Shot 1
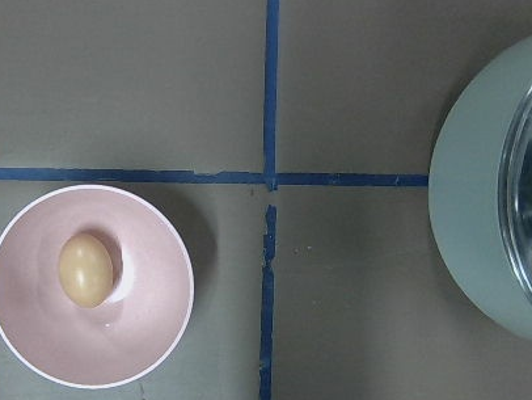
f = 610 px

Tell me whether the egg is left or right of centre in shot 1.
left
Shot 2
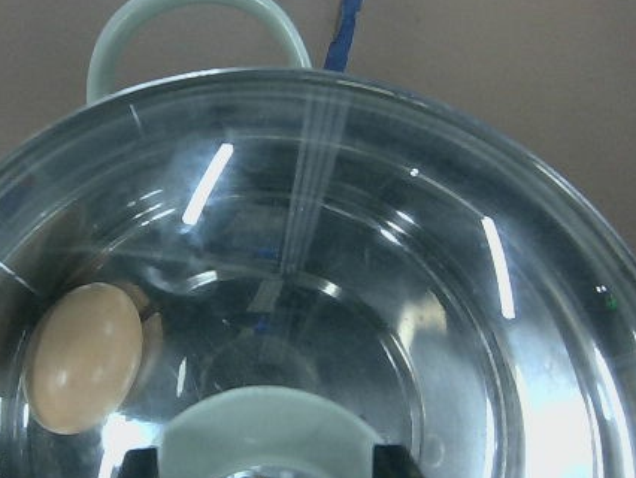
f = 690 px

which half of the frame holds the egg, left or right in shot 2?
left
